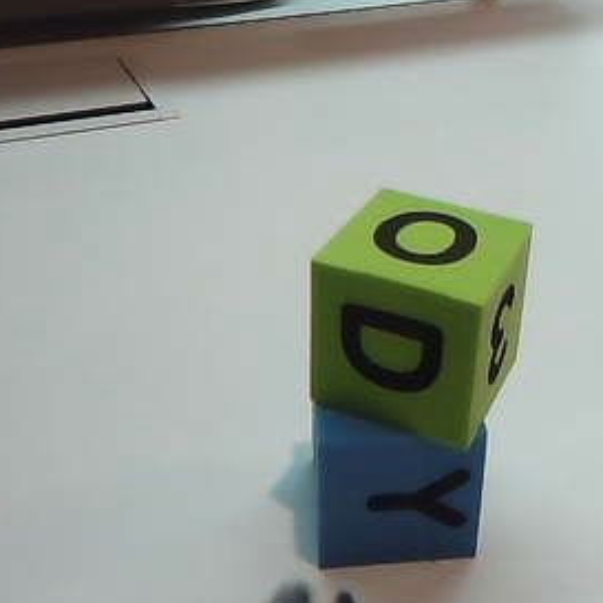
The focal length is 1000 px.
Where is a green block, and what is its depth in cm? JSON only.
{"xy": [422, 279], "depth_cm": 27.2}
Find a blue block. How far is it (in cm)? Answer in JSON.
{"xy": [403, 495], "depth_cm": 30.1}
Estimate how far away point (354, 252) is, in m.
0.281
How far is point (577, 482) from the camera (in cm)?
35.1
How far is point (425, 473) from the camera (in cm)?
29.8
